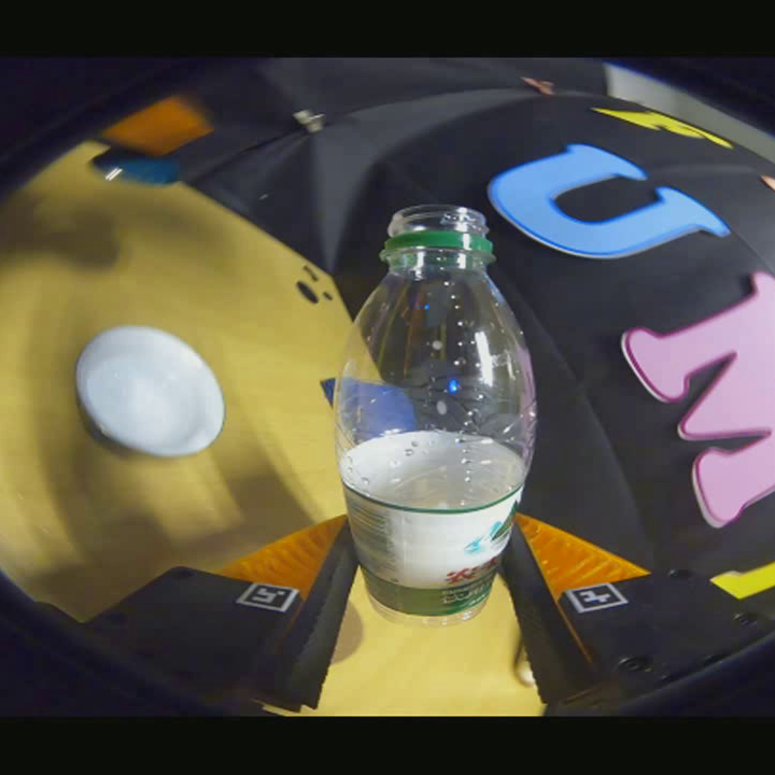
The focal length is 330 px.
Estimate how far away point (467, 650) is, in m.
0.26
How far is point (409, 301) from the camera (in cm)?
8.7
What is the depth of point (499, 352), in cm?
8.8
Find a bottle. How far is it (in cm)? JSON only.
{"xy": [436, 380], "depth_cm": 8.5}
